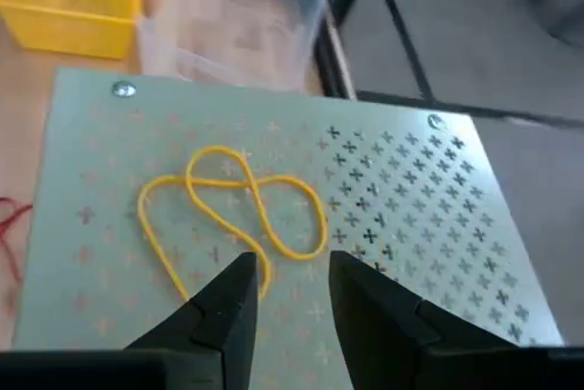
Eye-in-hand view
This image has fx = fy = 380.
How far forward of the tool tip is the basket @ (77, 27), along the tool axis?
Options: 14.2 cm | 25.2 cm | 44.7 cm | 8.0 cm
25.2 cm
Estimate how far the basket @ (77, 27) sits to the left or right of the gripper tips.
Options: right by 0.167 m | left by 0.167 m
left by 0.167 m
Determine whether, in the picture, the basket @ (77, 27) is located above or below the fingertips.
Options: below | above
above
